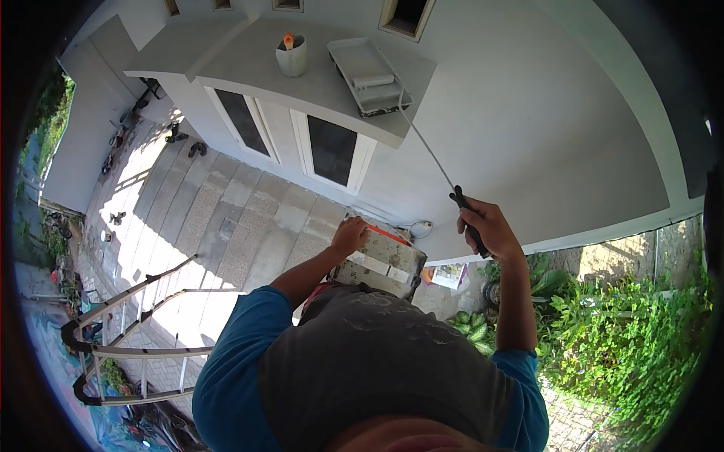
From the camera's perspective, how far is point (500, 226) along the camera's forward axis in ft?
1.147

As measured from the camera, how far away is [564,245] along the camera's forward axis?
0.859 meters

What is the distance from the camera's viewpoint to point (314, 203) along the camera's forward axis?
2.618m

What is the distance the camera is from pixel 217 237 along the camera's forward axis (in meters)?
2.437

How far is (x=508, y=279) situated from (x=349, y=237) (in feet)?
1.480

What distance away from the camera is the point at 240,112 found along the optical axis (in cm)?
148.2

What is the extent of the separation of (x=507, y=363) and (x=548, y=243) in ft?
2.776

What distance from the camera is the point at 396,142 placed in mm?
611

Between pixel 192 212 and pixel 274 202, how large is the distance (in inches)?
45.66

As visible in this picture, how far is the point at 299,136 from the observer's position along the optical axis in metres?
1.596

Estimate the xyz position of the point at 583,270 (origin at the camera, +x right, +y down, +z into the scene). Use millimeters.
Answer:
(2392, 517, 1699)

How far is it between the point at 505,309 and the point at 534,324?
7.9 centimetres

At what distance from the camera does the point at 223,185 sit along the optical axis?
2543 mm

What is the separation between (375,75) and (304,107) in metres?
0.227

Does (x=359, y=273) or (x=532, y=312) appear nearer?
(x=532, y=312)

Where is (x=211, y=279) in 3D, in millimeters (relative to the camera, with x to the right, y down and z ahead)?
(-1883, 669, 2267)

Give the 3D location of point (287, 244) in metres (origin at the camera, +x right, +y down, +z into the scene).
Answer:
(-0.929, 0.237, 2.555)

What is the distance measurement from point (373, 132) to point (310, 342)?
0.542 metres

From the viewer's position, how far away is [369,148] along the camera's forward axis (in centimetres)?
146.7
